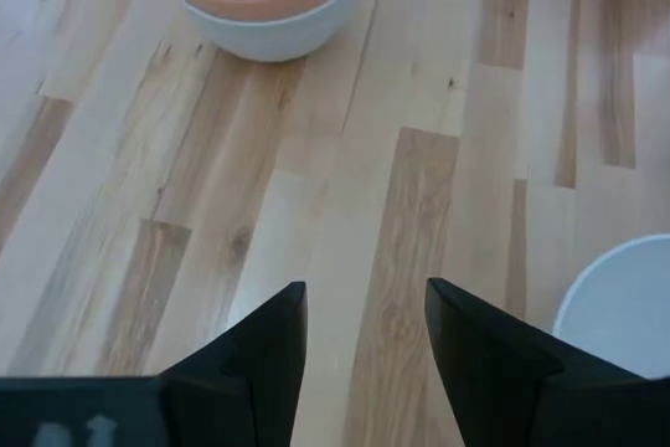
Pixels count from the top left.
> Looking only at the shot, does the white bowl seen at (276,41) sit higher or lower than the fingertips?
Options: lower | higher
higher
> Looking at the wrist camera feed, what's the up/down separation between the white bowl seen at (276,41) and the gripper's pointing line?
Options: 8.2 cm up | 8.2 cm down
8.2 cm up
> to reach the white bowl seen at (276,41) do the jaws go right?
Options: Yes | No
No
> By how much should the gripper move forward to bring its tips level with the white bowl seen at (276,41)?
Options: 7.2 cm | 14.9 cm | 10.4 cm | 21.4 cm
21.4 cm
